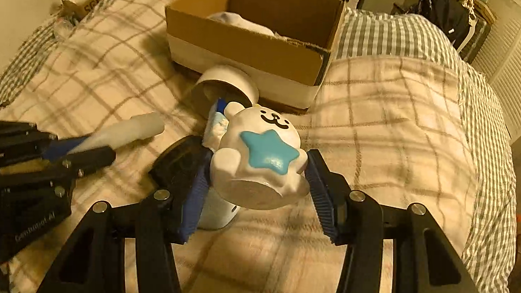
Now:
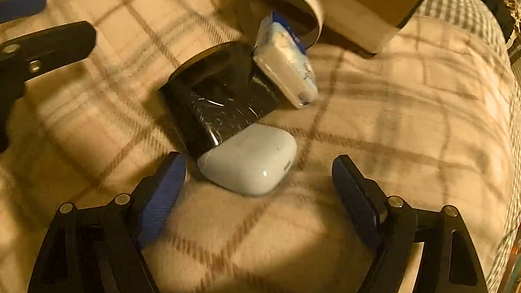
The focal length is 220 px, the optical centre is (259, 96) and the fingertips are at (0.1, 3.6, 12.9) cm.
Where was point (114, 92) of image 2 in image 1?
[119, 178]
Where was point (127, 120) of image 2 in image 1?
[131, 195]
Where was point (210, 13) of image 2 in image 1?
[174, 106]
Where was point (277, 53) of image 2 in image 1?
[216, 141]
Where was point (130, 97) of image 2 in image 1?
[130, 181]
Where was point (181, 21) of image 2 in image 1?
[153, 121]
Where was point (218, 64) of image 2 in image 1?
[182, 151]
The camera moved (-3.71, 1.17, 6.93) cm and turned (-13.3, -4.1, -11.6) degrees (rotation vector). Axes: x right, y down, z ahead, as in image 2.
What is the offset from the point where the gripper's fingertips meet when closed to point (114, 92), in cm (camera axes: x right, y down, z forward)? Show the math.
Match in image 1: (119, 178)
Lens distortion: too large to triangulate
Estimated depth ≈ 12.1 cm
Right of the camera ≈ -9.5 cm
Down from the camera ≈ -0.3 cm
Offset = (right, down, depth) - fingertips = (-9.5, -0.3, 12.1) - (0.1, 3.6, 12.9) = (-9.6, -3.9, -0.8) cm
Between the fingers? no
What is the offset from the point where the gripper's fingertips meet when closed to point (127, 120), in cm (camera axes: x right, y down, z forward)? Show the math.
Match in image 1: (131, 195)
Lens distortion: too large to triangulate
Estimated depth ≈ 11.7 cm
Right of the camera ≈ -8.1 cm
Down from the camera ≈ 1.4 cm
Offset = (right, down, depth) - fingertips = (-8.1, 1.4, 11.7) - (0.1, 3.6, 12.9) = (-8.2, -2.2, -1.2) cm
Between the fingers? no
